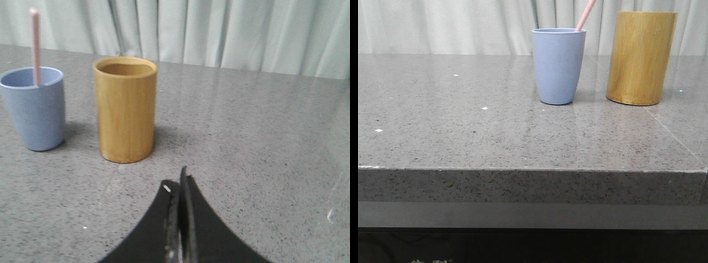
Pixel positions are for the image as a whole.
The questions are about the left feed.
> Actual length of the bamboo cylinder @ (x=126, y=109), please. In metres, please. Return JSON.
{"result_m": 0.150}
> In the real world, how wide is the bamboo cylinder @ (x=126, y=109), in metres? Return JSON.
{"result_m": 0.076}
> Which object, the chopstick @ (x=35, y=45) or the bamboo cylinder @ (x=126, y=109), has more distance to the camera? Return JSON.
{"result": "bamboo cylinder"}
